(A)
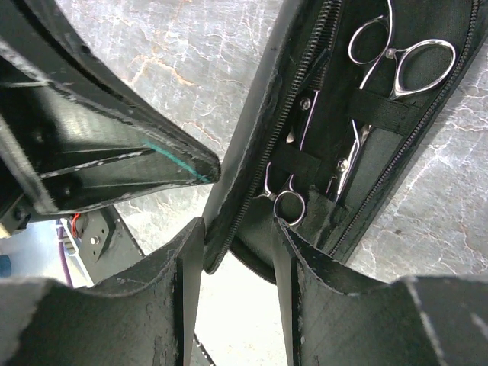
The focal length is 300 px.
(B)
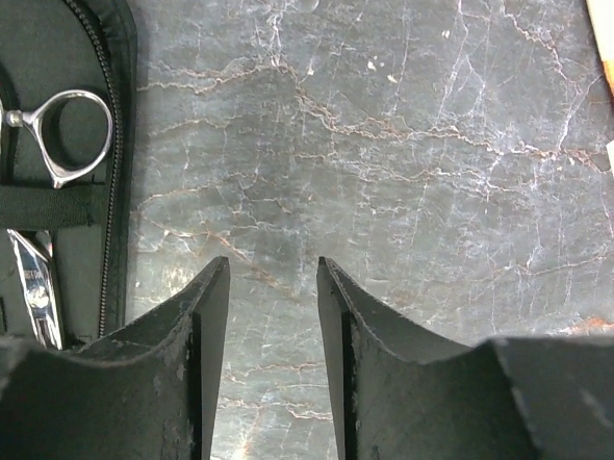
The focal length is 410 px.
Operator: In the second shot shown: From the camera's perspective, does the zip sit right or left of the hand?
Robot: left
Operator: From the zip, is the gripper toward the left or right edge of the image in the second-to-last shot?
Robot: left
